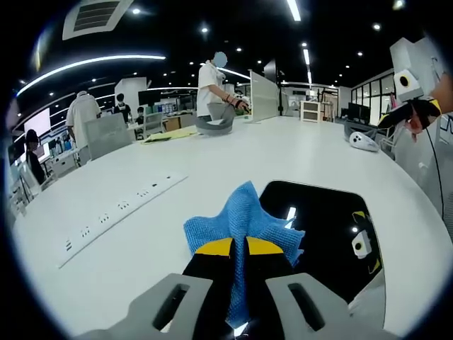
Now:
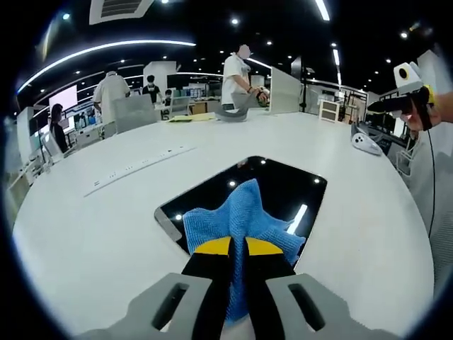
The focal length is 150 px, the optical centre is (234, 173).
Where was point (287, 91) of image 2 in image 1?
[266, 96]
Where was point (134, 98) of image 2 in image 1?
[106, 119]
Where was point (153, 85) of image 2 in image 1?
[123, 104]
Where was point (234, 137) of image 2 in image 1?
[231, 154]
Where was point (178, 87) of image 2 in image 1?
[149, 104]
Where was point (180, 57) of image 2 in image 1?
[151, 72]
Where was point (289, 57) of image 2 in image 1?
[259, 61]
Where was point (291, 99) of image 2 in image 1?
[271, 104]
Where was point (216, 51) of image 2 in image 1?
[186, 63]
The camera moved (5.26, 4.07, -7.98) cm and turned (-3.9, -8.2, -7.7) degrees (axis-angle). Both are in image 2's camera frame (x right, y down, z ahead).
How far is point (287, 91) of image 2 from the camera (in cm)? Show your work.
Same point in image 1: (266, 96)
Lens distortion: too large to triangulate
Estimated depth ≈ 109.2 cm
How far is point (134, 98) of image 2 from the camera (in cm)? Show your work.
Same point in image 1: (106, 119)
Lens distortion: too large to triangulate
Estimated depth ≈ 110.0 cm
